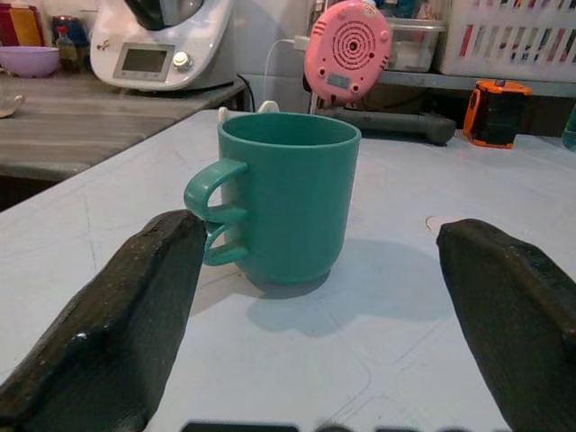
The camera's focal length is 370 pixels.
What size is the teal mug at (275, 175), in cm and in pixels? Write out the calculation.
Physical size: about 10.7 cm
Edges: (247, 275), (293, 114)
Size in the image = sqrt((293 - 247)^2 + (275 - 114)^2) = 167 px
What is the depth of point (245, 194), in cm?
18.5
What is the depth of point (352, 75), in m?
0.574
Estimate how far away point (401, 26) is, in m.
0.584
